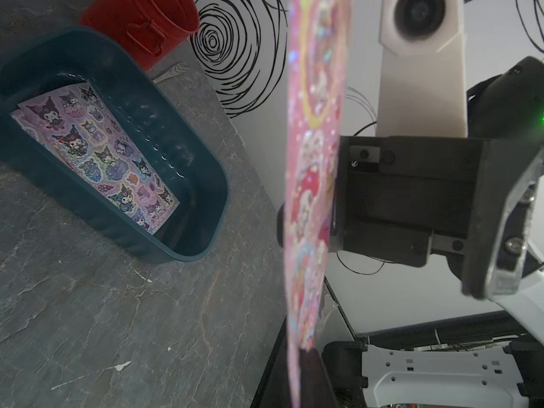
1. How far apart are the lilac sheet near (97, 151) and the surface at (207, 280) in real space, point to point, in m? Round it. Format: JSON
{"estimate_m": 0.21}
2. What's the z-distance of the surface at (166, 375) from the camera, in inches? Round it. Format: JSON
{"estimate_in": 13}
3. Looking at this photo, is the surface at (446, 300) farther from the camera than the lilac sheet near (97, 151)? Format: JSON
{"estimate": true}
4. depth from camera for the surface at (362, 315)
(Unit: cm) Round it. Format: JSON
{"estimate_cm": 77}
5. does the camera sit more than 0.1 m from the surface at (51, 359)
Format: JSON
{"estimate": true}
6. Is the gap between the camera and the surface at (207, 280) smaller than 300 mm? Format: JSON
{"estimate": false}
